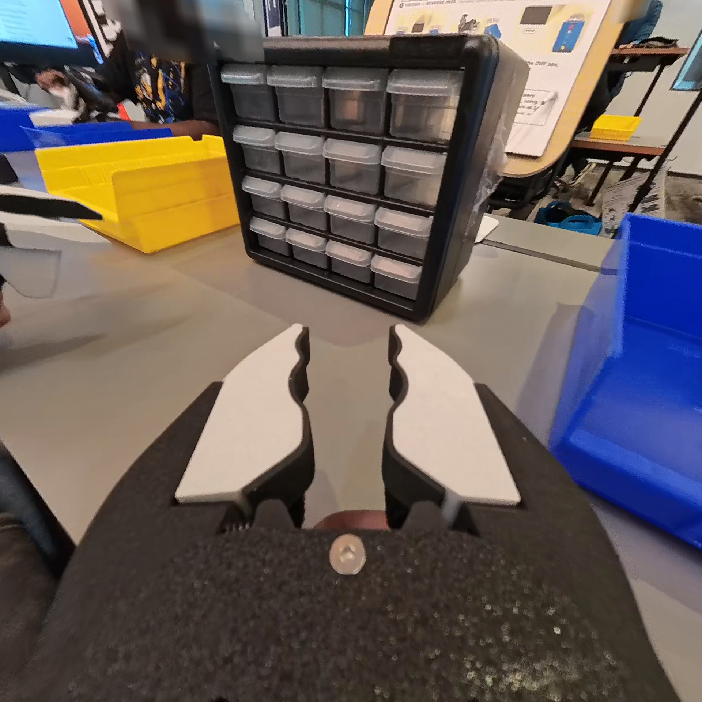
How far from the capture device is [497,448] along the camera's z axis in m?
0.072

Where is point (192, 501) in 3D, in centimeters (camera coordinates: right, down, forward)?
(-3.3, 3.1, 6.1)

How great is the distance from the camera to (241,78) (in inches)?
10.58

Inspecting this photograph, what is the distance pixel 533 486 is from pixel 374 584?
1.59 inches

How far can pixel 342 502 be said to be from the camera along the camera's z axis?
0.179 metres

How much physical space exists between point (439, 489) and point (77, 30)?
4.386m

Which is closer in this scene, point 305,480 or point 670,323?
point 305,480

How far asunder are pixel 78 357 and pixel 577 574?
351 mm

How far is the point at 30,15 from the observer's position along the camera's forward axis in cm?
233.2

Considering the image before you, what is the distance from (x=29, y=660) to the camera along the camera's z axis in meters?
0.158

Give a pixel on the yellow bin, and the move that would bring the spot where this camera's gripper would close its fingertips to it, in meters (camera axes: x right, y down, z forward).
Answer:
[152,190], offset (-0.254, -0.196, 0.234)

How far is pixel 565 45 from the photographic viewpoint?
14.17 inches

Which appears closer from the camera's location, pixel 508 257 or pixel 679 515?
pixel 679 515

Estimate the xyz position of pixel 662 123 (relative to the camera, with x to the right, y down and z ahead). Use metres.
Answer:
(3.560, -2.599, 3.368)

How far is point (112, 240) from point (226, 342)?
0.335 meters

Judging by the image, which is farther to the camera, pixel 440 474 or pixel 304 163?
pixel 304 163

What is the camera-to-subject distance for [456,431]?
0.250ft

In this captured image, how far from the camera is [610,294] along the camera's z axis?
200mm
